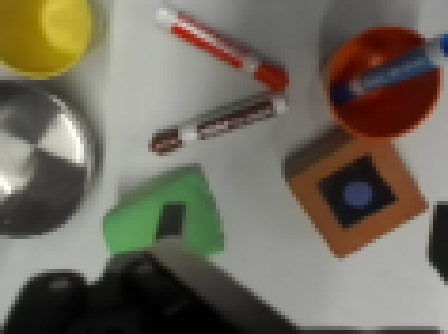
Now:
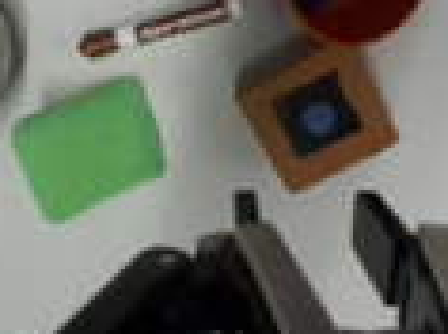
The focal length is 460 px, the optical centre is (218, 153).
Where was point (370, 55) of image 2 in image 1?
[398, 141]
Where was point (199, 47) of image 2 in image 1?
[250, 139]
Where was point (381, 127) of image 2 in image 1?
[412, 198]
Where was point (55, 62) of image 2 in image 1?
[129, 159]
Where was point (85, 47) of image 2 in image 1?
[154, 145]
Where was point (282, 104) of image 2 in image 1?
[326, 184]
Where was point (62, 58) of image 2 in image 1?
[135, 155]
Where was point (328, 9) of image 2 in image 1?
[358, 104]
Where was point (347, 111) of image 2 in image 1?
[382, 187]
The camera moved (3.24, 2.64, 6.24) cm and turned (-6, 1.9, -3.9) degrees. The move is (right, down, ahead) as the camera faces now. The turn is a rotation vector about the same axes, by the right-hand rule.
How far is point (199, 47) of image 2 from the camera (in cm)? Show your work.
Same point in image 1: (250, 139)
Lens distortion: small
Without the rotation = (250, 139) rotated by (6, -1.9, 3.9) degrees = (237, 92)
Shift in y = 92 − 47 = 45 px
Pixels from centre = 92 − 153 = -61 px
Depth = (focal length × move down − pixels from centre × move ahead) / shift = (460 × 2.64 − (-61) × 6.24) / 45 = (1214.4 − (-380.64)) / 45 = 1595.04 / 45 = 35.4 cm
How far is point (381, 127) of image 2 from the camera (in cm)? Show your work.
Same point in image 1: (412, 198)
Lens distortion: small
Without the rotation = (412, 198) rotated by (6, -1.9, 3.9) degrees = (391, 162)
Shift in y = 162 − 127 = 35 px
Pixels from centre = 162 − 153 = 9 px
Depth = (focal length × move down − pixels from centre × move ahead) / shift = (460 × 2.64 − 9 × 6.24) / 35 = (1214.4 − 56.16) / 35 = 1158.24 / 35 = 33.1 cm
